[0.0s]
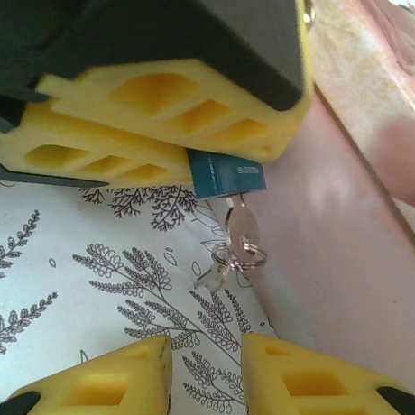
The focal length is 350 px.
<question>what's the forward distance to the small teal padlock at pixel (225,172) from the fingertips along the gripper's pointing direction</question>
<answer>8 millimeters</answer>
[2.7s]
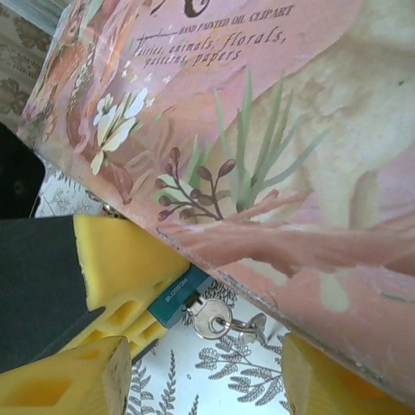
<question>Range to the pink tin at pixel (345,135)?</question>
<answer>60 millimeters</answer>
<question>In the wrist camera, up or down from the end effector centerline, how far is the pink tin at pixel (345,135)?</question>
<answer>59 millimeters up</answer>
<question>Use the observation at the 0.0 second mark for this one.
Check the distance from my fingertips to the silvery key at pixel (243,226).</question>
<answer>34 millimeters</answer>
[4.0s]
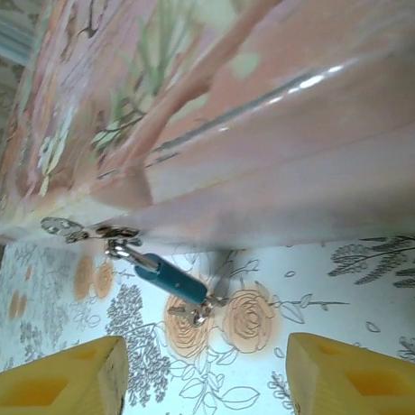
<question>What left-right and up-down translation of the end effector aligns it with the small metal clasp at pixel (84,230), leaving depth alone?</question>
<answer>44 millimeters left / 13 millimeters up</answer>
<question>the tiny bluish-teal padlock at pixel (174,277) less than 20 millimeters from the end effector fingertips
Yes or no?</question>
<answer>No</answer>
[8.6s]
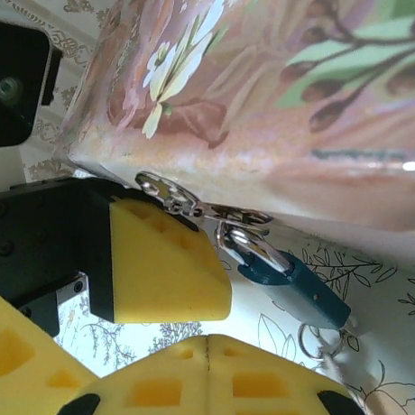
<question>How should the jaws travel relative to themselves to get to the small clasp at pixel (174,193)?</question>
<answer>9 millimeters left / 37 millimeters up / 18 millimeters forward</answer>
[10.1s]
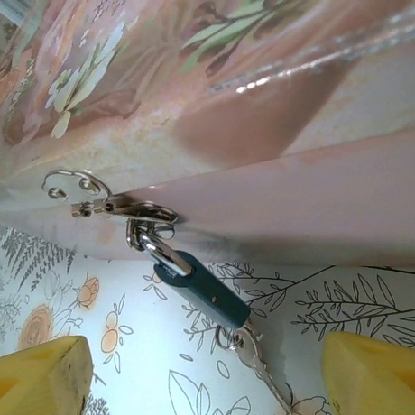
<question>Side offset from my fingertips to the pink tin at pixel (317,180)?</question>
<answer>20 millimeters right</answer>
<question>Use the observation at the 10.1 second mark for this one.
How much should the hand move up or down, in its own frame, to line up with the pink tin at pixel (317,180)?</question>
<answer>51 millimeters up</answer>
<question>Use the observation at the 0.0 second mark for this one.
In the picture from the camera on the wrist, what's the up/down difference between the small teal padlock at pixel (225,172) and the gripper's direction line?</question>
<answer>47 millimeters up</answer>
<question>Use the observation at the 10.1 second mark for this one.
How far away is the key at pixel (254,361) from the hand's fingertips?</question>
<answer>34 millimeters</answer>
